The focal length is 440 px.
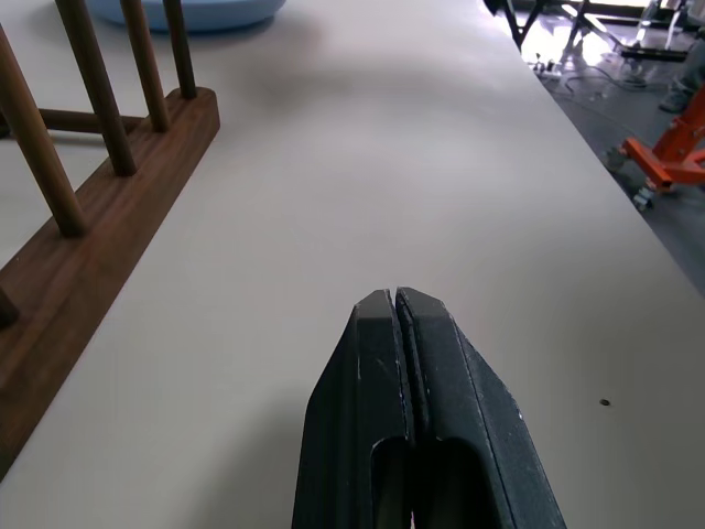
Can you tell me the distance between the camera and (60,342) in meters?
0.117

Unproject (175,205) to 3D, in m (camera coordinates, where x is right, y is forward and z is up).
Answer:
(-0.075, 0.183, 0.026)

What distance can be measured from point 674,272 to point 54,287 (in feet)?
0.742

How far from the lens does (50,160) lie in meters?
0.116

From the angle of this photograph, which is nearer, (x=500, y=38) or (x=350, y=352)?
(x=350, y=352)

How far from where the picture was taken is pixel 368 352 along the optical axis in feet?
0.229

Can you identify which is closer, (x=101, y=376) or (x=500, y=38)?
(x=101, y=376)

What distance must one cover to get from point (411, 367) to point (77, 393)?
99 millimetres

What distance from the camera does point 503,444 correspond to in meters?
0.060

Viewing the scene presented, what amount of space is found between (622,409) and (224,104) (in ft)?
0.802

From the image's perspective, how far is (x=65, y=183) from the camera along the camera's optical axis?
12.3 centimetres

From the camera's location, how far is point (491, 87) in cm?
31.5

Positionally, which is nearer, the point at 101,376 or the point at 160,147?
the point at 101,376

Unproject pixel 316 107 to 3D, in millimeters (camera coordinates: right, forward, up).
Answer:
(-21, 262, 97)

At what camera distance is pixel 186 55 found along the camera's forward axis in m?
0.202

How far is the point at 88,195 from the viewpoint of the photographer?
15.2 cm

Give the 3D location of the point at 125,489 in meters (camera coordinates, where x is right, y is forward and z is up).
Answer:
(-0.053, 0.100, -0.052)

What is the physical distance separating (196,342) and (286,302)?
0.032 m

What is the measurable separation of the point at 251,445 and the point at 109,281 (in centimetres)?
7.2

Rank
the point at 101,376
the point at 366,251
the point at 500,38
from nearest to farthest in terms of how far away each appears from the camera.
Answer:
the point at 101,376 → the point at 366,251 → the point at 500,38

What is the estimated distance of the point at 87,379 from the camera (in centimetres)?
12.0

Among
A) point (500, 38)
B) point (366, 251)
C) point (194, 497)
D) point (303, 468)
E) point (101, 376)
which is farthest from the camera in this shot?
point (500, 38)

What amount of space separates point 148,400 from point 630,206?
0.227 metres
